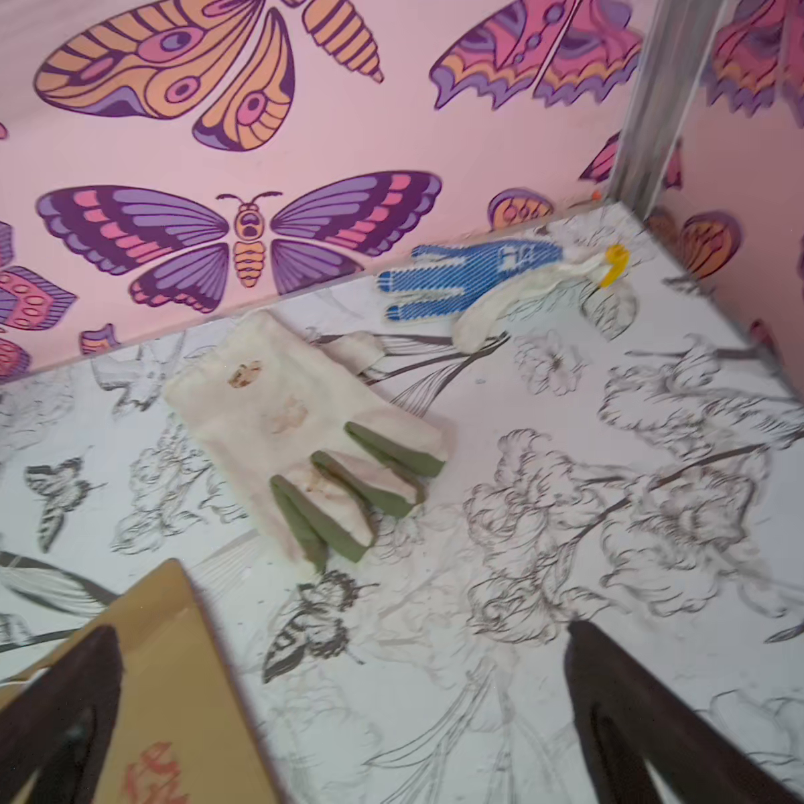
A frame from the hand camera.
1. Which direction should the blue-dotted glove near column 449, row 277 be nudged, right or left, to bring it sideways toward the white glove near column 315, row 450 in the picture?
left
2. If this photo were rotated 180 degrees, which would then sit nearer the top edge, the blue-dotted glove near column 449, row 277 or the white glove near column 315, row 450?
the white glove
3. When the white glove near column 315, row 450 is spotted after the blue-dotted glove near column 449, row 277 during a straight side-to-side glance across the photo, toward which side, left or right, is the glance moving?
left
